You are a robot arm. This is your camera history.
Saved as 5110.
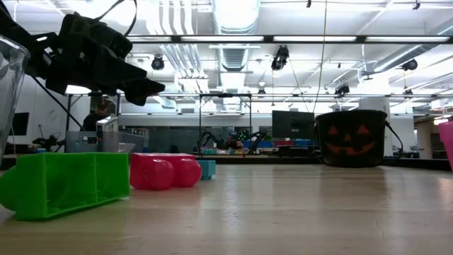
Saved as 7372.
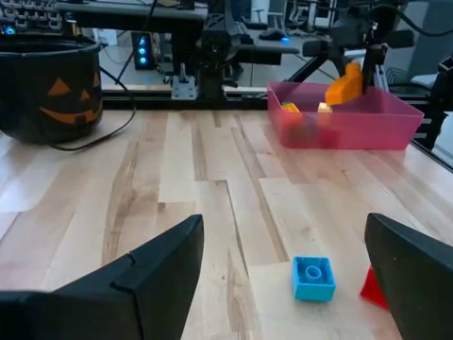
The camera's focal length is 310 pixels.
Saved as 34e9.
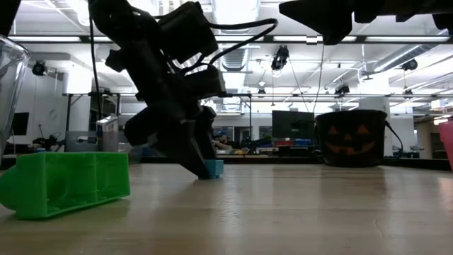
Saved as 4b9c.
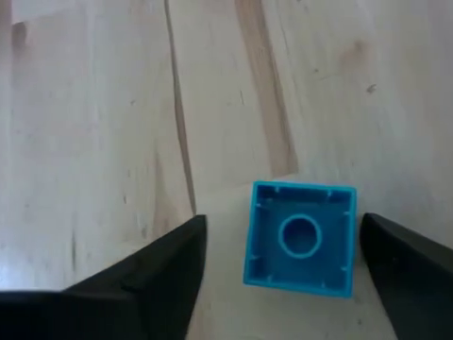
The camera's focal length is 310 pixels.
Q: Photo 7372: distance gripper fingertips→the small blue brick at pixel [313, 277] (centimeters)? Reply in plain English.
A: The small blue brick at pixel [313, 277] lies roughly 16.7 cm from the fingertips.
